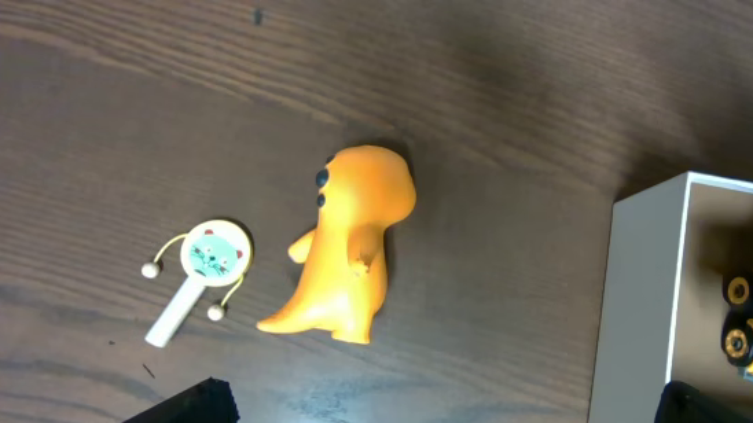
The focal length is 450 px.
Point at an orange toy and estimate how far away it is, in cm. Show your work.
Pixel: (367, 198)
Edge pixels: (315, 327), (381, 147)
Size in the image = sqrt((381 - 315)^2 + (327 - 147)^2) = 192 px
Actual size: about 13.0 cm
Depth = focal length * actual size / size in the image = 450 * 13.0 / 192 = 30.5 cm
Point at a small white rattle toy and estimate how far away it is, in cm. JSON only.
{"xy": [217, 246], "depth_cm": 33.6}
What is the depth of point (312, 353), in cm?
34.2
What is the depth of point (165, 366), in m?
0.331
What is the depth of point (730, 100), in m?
0.398
